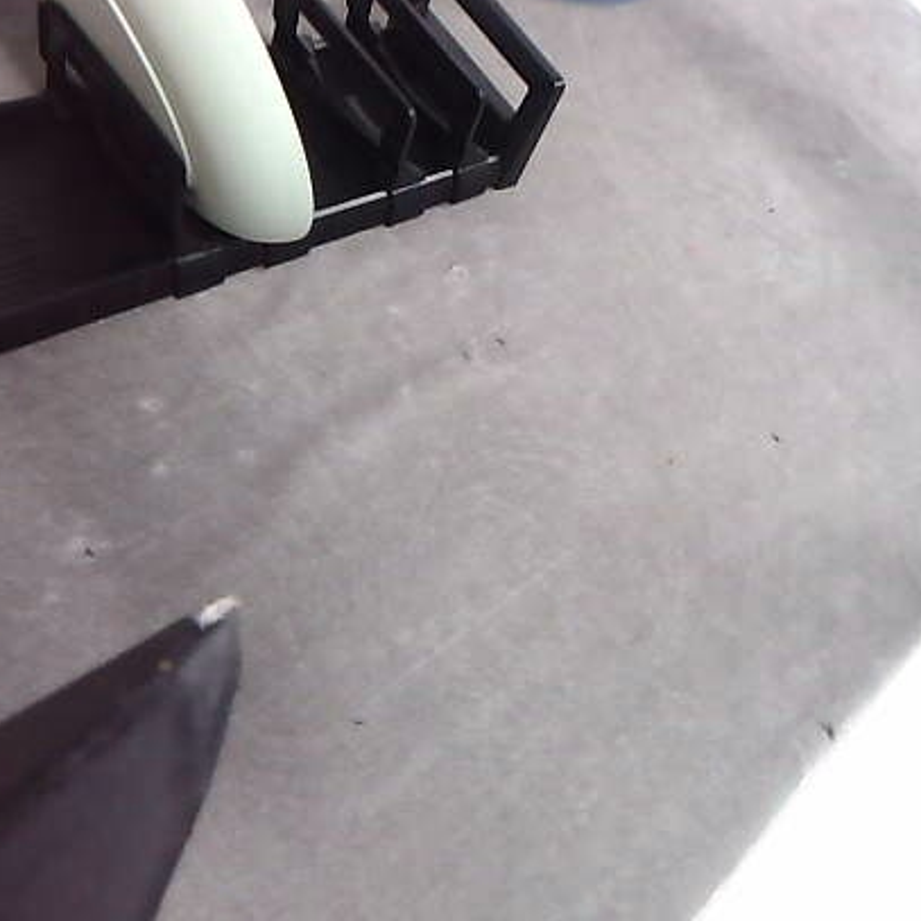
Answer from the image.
The lateral offset of the black rack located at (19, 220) from the gripper fingertips is ten inches left.
The remaining forward travel before the fingers are even with the black rack is thirteen inches.
